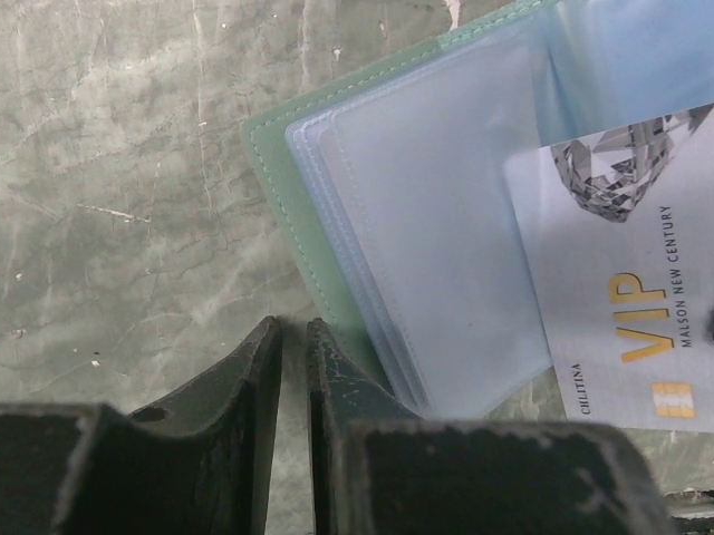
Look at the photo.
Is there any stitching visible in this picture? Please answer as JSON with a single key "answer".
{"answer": "yes"}

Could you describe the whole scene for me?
A dark two-fingered gripper reaches in from the bottom of the view over a worn, scratched grey-green surface. Ahead of it lies an open pale green card holder with translucent plastic sleeves. On the right is a white card with a diamond picture, gold VIP lettering and the words "MALSON NEW CENTURY" and "CHLITINA".

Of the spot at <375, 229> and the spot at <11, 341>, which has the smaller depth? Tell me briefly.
The spot at <375, 229>, by the look of it.

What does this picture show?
An open green card holder with clear plastic sleeves and a white VIP card lies on a grey-green surface, just beyond a pair of dark gripper fingers.

